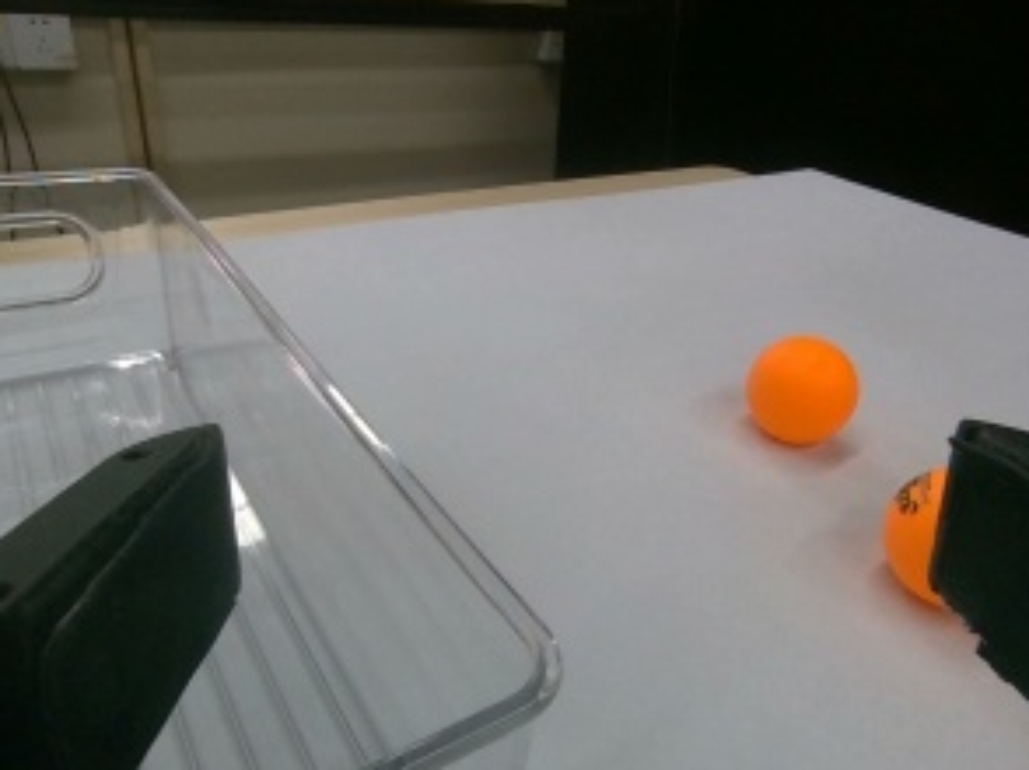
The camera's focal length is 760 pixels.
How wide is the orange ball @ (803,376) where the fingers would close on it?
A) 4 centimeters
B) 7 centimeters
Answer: A
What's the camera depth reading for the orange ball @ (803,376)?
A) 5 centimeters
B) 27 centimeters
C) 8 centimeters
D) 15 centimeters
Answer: B
